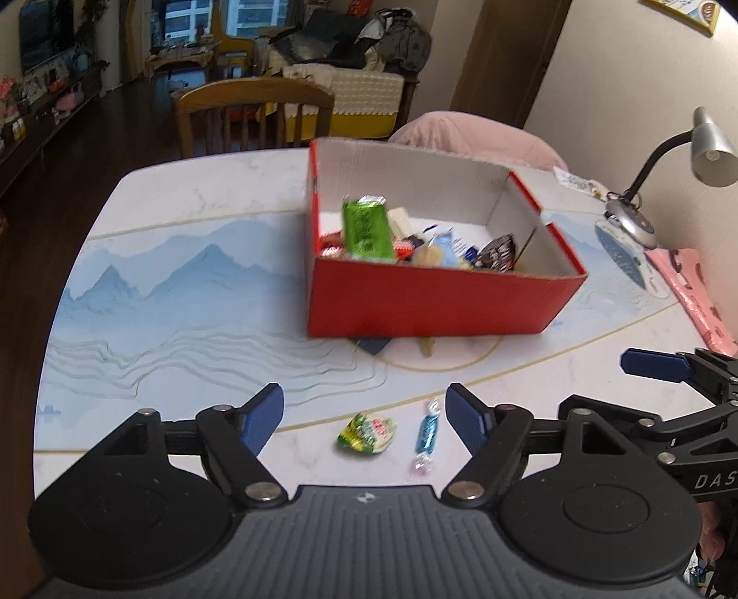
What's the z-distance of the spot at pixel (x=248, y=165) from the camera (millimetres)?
511 mm
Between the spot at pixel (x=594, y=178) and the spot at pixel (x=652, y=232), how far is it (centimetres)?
37 cm
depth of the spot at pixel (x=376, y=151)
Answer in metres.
0.40 m
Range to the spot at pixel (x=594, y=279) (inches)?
19 in
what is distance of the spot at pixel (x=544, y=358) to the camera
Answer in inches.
14 in
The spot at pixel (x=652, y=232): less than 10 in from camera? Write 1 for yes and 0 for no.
0
